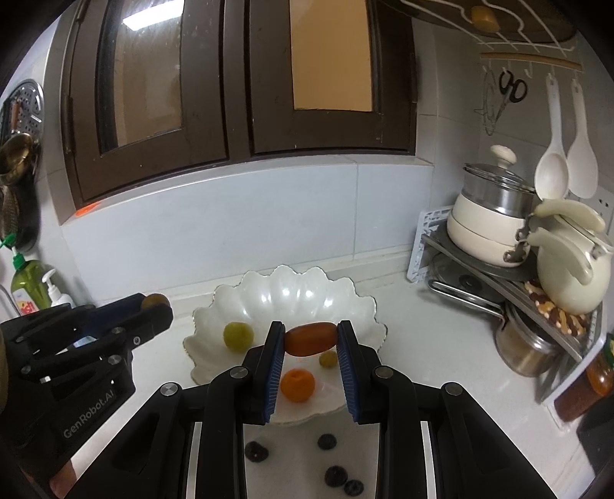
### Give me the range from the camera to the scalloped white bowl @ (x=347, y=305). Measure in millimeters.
382 mm.

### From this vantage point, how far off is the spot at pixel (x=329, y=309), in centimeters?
40.1 cm.

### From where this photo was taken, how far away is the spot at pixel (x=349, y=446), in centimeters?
22.6 cm.

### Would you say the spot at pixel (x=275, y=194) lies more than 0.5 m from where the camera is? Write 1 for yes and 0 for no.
0

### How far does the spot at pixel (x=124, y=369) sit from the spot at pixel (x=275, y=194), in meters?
0.344 m.

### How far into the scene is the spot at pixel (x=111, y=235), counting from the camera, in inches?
12.3 in.

